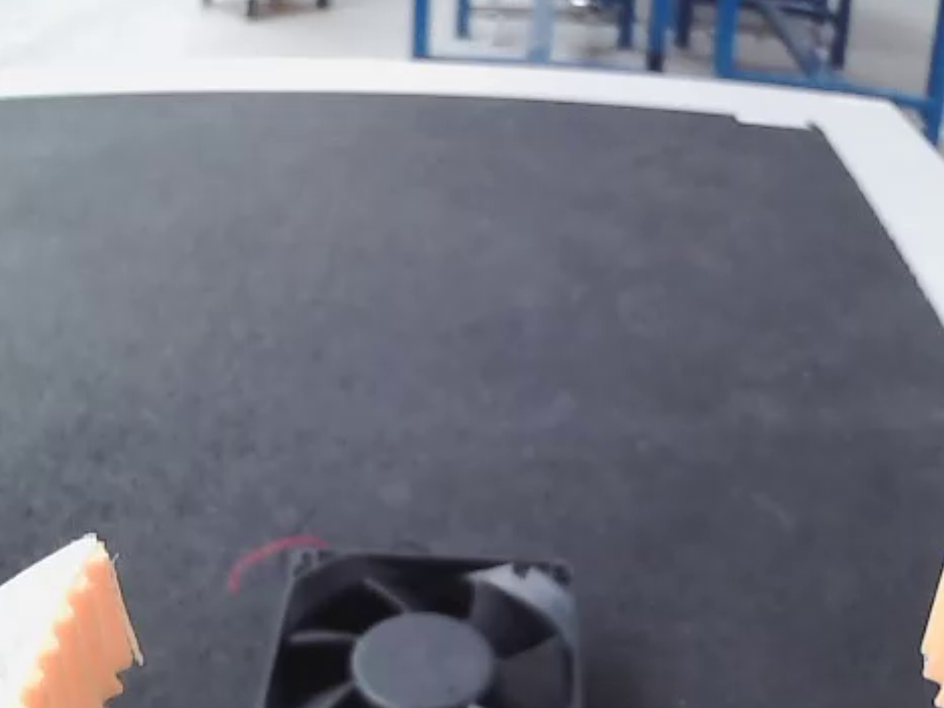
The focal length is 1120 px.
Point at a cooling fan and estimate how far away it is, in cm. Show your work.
Pixel: (423, 696)
Endpoints: (264, 685), (580, 700)
Size in the image = √((580 − 264)² + (700 − 685)²) = 316 px
Actual size ≈ 9.2 cm
Distance from the camera = focal length × actual size ÷ size in the image = 1120 × 9.2 ÷ 316 = 32.6 cm
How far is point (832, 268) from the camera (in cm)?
67.4
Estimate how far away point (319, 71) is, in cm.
104.3
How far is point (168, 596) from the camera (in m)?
0.382
